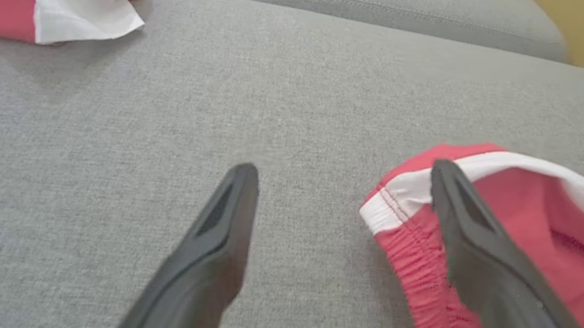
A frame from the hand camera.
(1) I need to know which is nearer the camera, the spot at (182, 313) or the spot at (290, 247).
Solution: The spot at (182, 313)
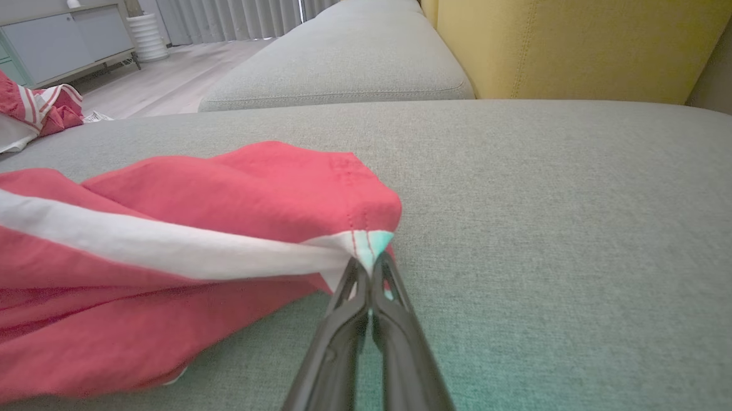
(2) I need to know which is nearer the camera, the spot at (201, 273) or the spot at (355, 44).
Solution: The spot at (201, 273)
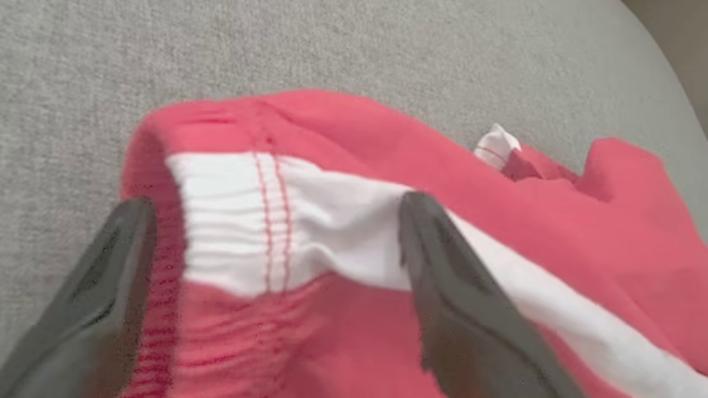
(3) I need to know which is nearer the camera, the spot at (644, 363) or the spot at (503, 82).
Solution: The spot at (644, 363)
